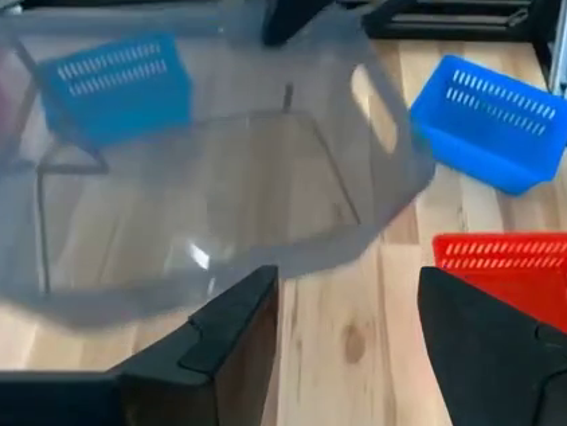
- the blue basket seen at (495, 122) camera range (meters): 0.522
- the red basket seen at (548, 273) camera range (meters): 0.424
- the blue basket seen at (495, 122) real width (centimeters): 16.5
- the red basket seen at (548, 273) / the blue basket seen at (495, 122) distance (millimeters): 195
